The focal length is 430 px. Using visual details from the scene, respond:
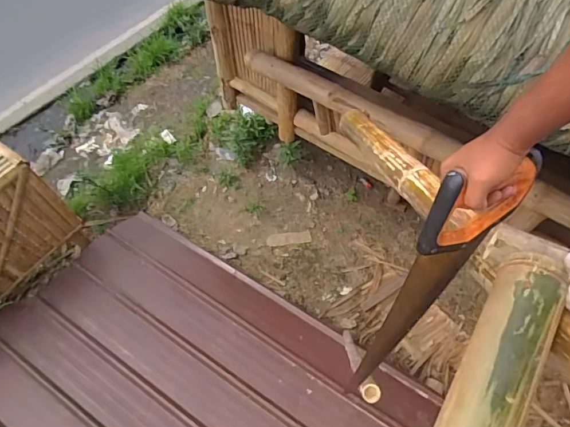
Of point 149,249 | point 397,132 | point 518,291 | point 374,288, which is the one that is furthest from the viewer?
point 374,288

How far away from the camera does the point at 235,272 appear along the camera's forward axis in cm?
251.9

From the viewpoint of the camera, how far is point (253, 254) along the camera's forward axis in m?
2.863

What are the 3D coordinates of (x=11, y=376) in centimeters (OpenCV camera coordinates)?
(-130.6, 77.7, 202.9)

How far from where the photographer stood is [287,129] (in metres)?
2.334

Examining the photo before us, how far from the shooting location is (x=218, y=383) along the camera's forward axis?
2.076m

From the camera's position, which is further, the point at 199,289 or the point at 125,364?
the point at 199,289

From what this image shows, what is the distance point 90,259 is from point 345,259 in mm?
1562

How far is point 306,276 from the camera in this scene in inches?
110.03

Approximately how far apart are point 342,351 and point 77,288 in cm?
153.6

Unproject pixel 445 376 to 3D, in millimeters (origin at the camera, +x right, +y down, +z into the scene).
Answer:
(916, 934, 2425)

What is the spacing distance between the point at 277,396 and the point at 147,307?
31.70 inches

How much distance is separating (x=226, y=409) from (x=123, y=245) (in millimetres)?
1054

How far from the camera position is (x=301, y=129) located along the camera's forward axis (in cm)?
233.9

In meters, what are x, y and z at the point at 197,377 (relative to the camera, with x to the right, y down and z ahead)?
(-0.429, 0.802, 2.077)

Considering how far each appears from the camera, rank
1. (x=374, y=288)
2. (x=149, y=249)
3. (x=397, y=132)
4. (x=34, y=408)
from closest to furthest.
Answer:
(x=397, y=132) < (x=34, y=408) < (x=149, y=249) < (x=374, y=288)

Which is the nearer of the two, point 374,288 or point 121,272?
point 121,272

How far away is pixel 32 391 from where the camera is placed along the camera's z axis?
6.579 feet

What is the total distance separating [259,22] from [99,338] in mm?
1722

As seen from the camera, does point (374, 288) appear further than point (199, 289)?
Yes

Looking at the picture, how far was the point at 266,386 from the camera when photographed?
210.0 cm

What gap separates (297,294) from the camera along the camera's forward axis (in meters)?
2.708

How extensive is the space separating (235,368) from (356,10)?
5.681ft
